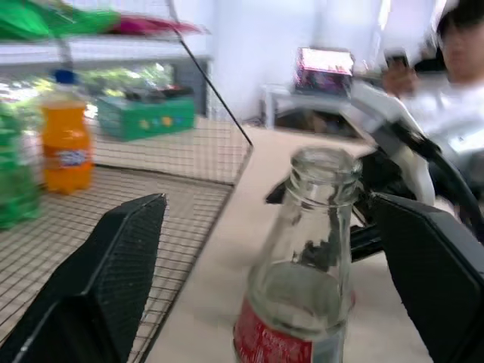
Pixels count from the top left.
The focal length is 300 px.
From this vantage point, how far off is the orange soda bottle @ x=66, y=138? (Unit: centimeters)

about 36.8cm

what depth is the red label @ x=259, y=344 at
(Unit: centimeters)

about 14.7cm

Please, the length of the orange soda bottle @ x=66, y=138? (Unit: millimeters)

about 158mm

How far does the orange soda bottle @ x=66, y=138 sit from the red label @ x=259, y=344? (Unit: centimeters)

about 34.6cm

